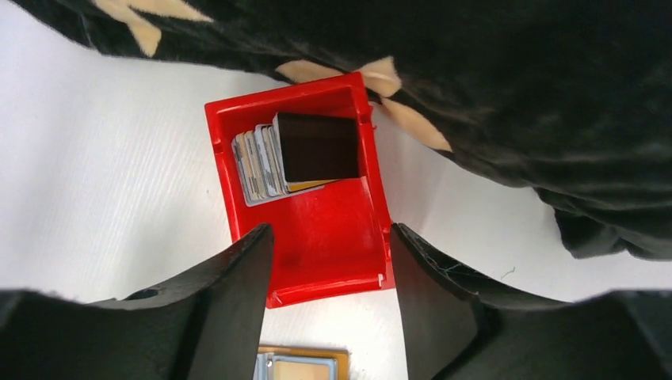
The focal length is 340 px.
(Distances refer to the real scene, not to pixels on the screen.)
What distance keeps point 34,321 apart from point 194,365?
36mm

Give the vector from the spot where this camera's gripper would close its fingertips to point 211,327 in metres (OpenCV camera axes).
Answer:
(-0.024, 0.012, -0.078)

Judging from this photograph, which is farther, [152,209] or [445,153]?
[152,209]

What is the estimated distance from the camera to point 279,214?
1.066 ft

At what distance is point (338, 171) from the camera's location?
0.951 feet

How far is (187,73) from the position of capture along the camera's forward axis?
0.330m

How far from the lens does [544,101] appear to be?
18.8 centimetres

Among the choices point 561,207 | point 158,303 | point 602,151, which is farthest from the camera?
point 561,207

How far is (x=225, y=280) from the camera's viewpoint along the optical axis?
84 millimetres

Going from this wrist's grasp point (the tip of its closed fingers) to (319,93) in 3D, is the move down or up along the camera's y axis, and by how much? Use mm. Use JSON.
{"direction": "up", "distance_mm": 88}

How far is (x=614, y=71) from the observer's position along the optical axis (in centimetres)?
16.0

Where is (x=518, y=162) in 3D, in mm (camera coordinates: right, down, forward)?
(138, -22, 256)

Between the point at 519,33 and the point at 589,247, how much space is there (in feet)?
0.706

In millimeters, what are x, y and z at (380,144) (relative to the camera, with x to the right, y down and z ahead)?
(44, -44, 324)

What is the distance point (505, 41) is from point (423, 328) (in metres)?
0.149

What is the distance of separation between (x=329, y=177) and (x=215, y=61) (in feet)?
0.502

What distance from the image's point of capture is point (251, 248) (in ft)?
0.356

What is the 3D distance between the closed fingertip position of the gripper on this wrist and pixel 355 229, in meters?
0.182

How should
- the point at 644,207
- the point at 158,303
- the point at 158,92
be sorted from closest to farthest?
the point at 158,303 < the point at 644,207 < the point at 158,92

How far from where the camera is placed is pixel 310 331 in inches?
13.39

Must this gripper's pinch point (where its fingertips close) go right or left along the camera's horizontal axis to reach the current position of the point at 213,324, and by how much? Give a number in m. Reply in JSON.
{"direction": "left", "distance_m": 0.024}

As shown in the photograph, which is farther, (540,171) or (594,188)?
(540,171)

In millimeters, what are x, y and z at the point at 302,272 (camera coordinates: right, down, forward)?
(-29, 75, 315)

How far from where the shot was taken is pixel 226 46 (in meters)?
0.266

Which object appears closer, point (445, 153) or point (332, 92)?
point (332, 92)

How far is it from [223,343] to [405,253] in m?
0.061

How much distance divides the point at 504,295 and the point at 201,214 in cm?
31.5
